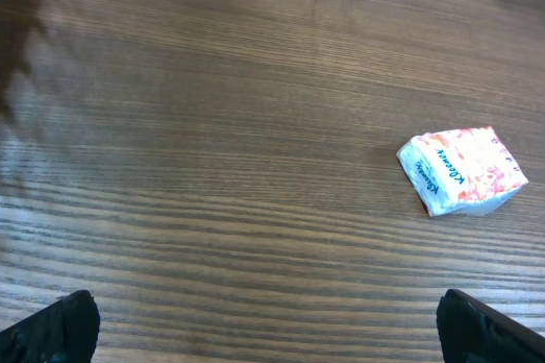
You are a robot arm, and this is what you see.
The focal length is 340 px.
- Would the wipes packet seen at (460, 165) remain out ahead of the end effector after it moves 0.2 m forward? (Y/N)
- N
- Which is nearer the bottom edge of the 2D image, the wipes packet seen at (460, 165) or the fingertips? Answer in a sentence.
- The fingertips are nearer the bottom of the 2D image than the wipes packet seen at (460, 165).
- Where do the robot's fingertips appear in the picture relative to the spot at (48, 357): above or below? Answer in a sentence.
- The robot's fingertips appear above the spot at (48, 357) in the picture.
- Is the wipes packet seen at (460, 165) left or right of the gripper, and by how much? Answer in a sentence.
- The off-center distance of the wipes packet seen at (460, 165) from the gripper centerline is 12.7 cm to the right.
